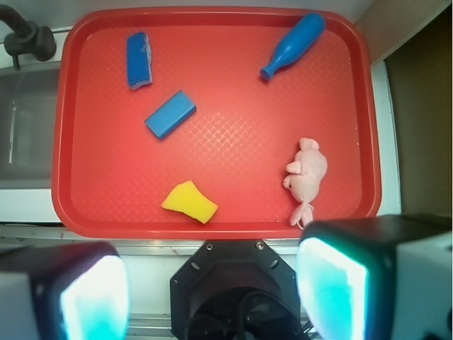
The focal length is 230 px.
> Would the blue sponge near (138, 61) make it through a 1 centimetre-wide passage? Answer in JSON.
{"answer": false}
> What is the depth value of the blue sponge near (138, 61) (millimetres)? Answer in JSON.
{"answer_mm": 290}
